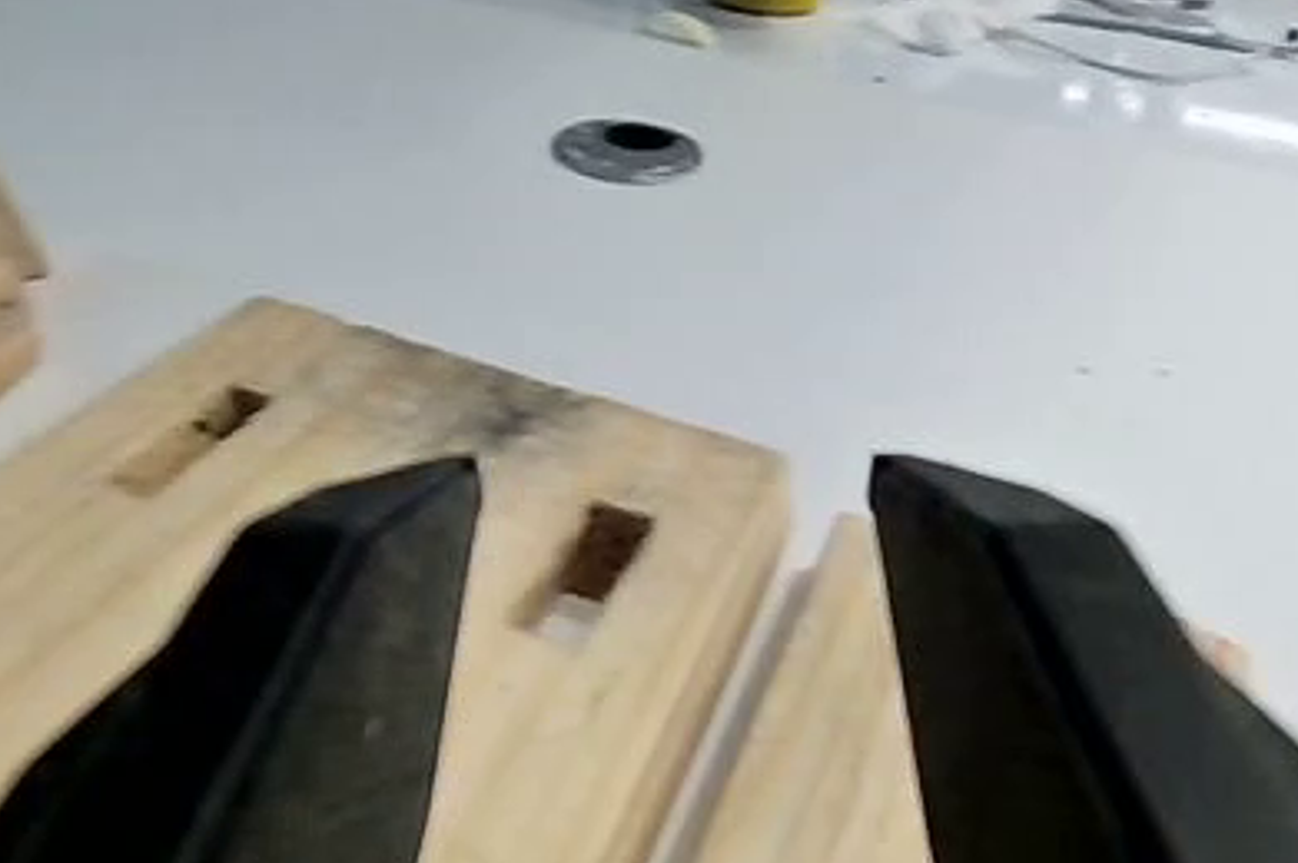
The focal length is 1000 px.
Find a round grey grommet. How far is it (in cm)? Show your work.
Position in the image: (619, 154)
Opposite edges: (552, 152), (702, 152)
Size in pixels = 702 - 552 = 150 px
Actual size ≈ 5.9 cm
Distance = focal length × actual size / size in pixels = 1000 × 5.9 / 150 = 39.3 cm
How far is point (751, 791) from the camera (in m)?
0.149
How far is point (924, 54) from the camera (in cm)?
53.7
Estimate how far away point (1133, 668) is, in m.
0.062
